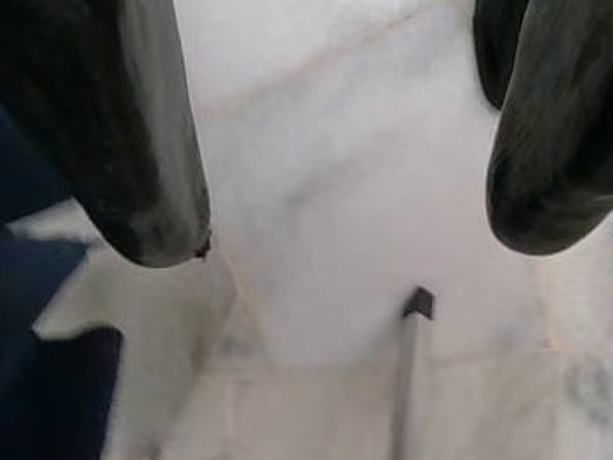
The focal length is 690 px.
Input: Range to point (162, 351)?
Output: 65.8 cm
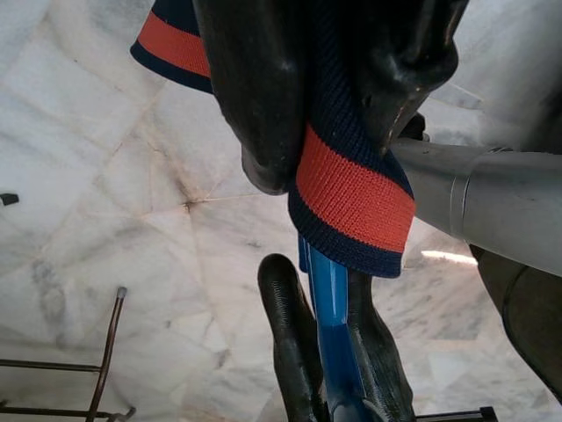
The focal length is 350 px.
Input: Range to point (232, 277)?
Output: 103.3 cm
